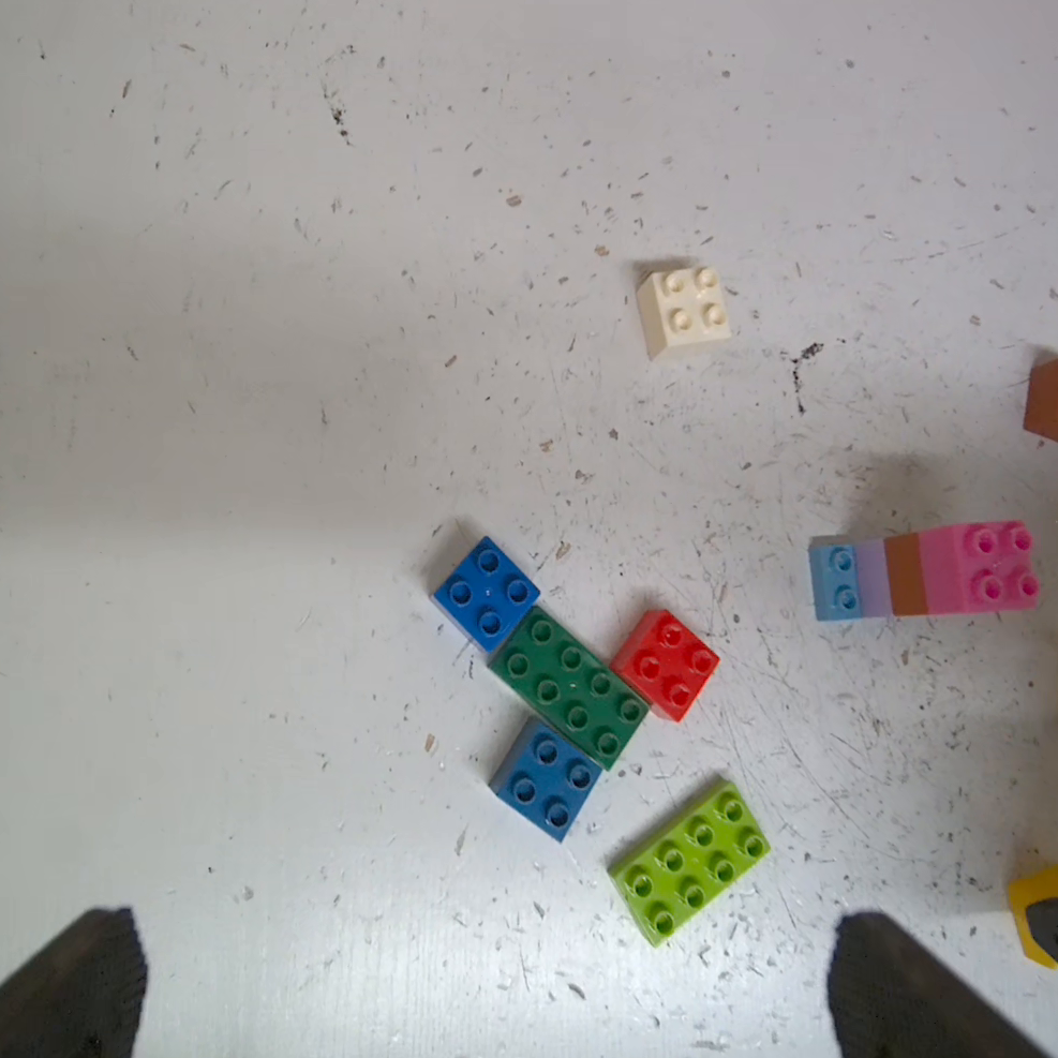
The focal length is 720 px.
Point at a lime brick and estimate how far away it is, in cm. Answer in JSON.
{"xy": [691, 859], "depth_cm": 29.2}
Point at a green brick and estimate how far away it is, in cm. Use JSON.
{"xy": [564, 687], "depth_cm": 29.2}
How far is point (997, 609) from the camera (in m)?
0.270
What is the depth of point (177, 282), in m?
0.295
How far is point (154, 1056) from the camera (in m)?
0.261
